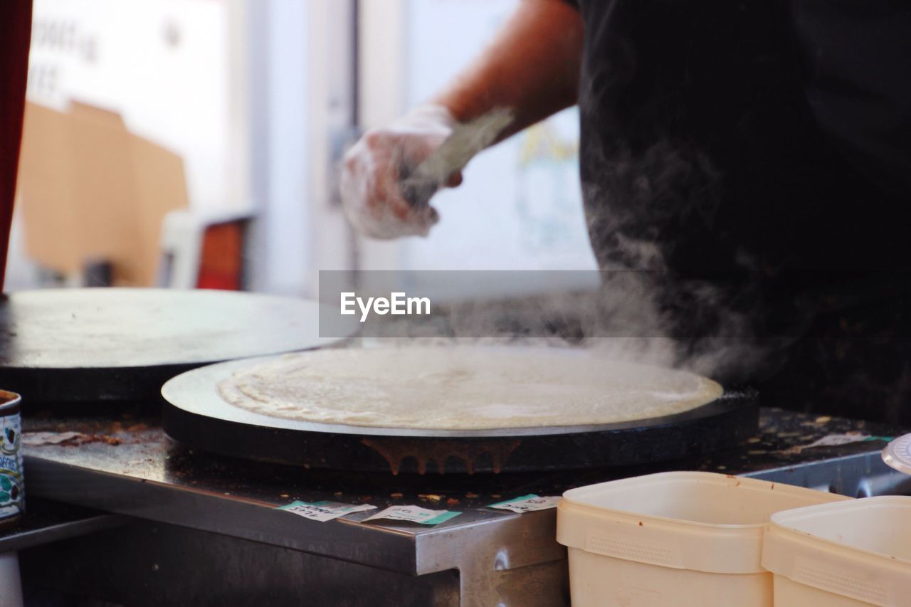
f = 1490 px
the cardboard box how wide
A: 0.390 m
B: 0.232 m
A
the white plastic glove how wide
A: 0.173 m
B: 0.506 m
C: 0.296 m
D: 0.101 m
D
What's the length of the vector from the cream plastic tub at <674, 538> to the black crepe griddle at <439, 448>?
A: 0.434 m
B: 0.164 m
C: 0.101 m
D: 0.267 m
B
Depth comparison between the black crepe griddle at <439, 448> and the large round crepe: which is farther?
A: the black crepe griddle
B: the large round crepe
B
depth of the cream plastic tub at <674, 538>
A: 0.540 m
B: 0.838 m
B
